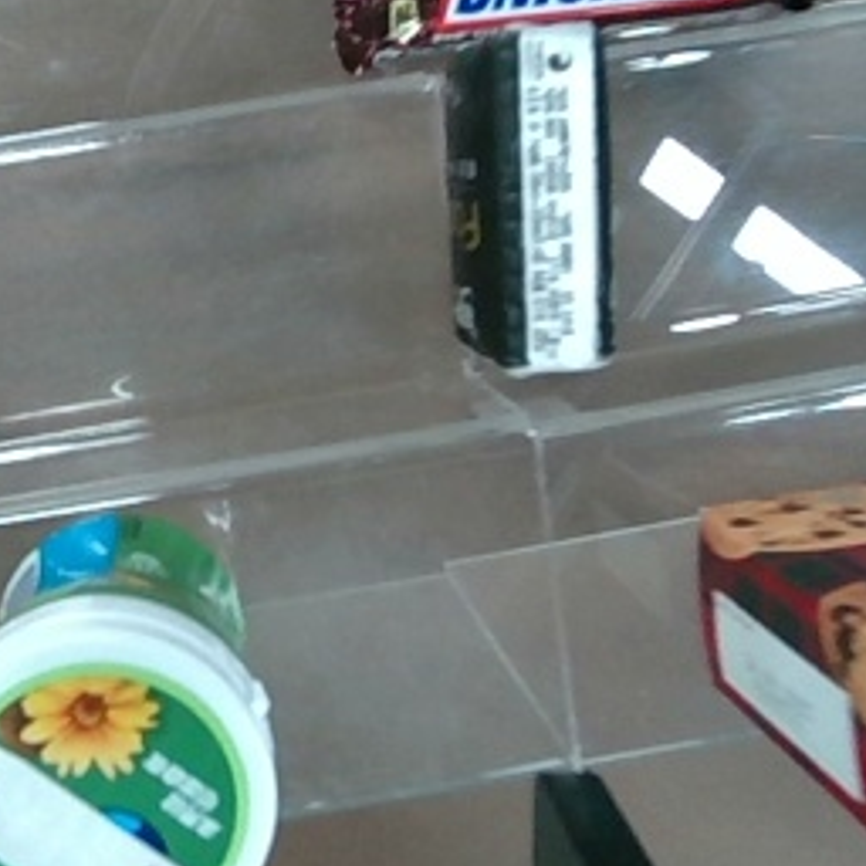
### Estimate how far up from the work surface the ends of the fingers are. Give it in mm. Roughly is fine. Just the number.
273

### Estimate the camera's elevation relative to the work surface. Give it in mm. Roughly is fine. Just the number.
422

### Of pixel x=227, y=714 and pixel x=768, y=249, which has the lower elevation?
pixel x=768, y=249

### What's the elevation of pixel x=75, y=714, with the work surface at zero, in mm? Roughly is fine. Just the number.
232

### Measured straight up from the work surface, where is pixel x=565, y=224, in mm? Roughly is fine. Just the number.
140

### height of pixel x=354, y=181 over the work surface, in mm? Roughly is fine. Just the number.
0

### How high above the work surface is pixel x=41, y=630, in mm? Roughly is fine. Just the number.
226

